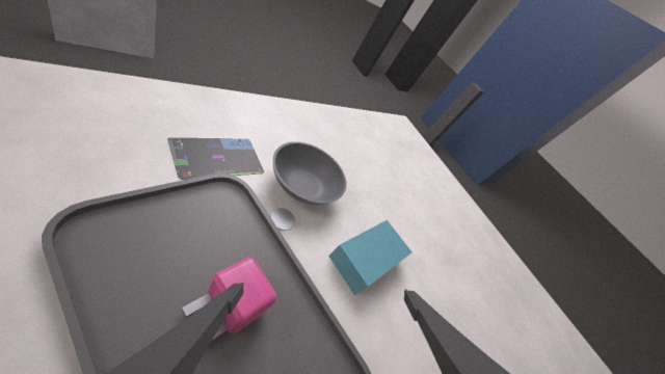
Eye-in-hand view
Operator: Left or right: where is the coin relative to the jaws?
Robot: left
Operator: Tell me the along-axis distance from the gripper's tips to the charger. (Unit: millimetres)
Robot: 43 millimeters
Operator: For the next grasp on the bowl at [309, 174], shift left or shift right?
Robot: left
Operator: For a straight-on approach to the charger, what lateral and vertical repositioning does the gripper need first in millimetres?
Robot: 50 millimeters to the left, 29 millimeters down
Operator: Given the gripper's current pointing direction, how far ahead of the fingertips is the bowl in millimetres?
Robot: 206 millimeters
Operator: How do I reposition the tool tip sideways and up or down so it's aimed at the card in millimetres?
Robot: 119 millimeters to the left, 64 millimeters up
